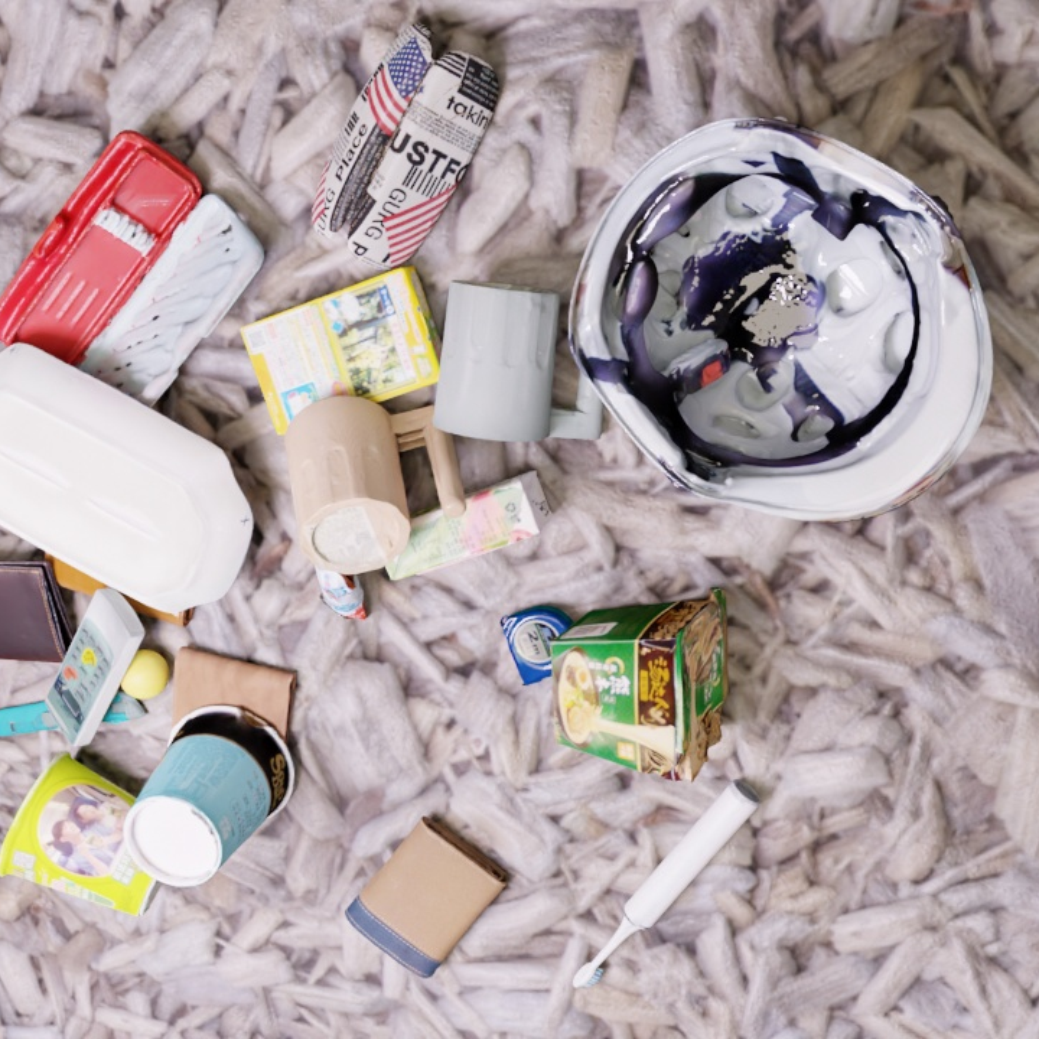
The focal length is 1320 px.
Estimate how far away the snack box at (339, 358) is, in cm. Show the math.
Opposite edges: (257, 378), (431, 319)
Actual span ≈ 13.7 cm
Span in the image = √((431 − 257)² + (378 − 319)²) = 184 px
Distance = focal length × actual span / span in the image = 1320 × 13.7 / 184 = 98.3 cm
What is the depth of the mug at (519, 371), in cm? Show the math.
Opposite edges: (434, 403), (601, 403)
Actual span ≈ 11.8 cm
Span in the image = 601 − 434 = 167 px
Distance = focal length × actual span / span in the image = 1320 × 11.8 / 167 = 93.3 cm
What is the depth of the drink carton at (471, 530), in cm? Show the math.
Opposite edges: (385, 569), (548, 505)
Actual span ≈ 13.0 cm
Span in the image = √((548 − 385)² + (569 − 505)²) = 175 px
Distance = focal length × actual span / span in the image = 1320 × 13.0 / 175 = 98.1 cm
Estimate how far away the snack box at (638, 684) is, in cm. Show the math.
Opposite edges: (680, 600), (680, 780)
Actual span ≈ 12.9 cm
Span in the image = 780 − 600 = 180 px
Distance = focal length × actual span / span in the image = 1320 × 12.9 / 180 = 94.6 cm
